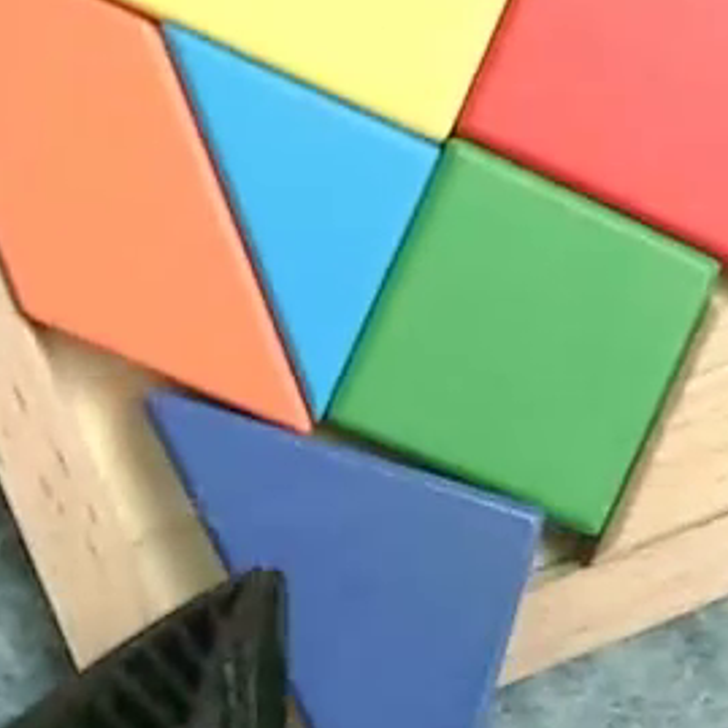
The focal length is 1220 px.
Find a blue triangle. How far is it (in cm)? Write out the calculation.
Pixel: (323, 179)
Edge pixels: (238, 223), (434, 145)
Size in pixels = sqrt((434 - 238)^2 + (223 - 145)^2) = 211 px
Real size ≈ 2.4 cm
Depth = focal length * real size / size in pixels = 1220 * 2.4 / 211 = 13.9 cm
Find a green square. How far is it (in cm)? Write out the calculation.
Pixel: (534, 320)
Edge pixels: (464, 478), (587, 201)
Size in pixels = sqrt((587 - 464)^2 + (478 - 201)^2) = 303 px
Real size ≈ 3.5 cm
Depth = focal length * real size / size in pixels = 1220 * 3.5 / 303 = 14.1 cm
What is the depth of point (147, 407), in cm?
13.9
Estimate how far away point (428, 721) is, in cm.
14.0
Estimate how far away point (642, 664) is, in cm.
15.3
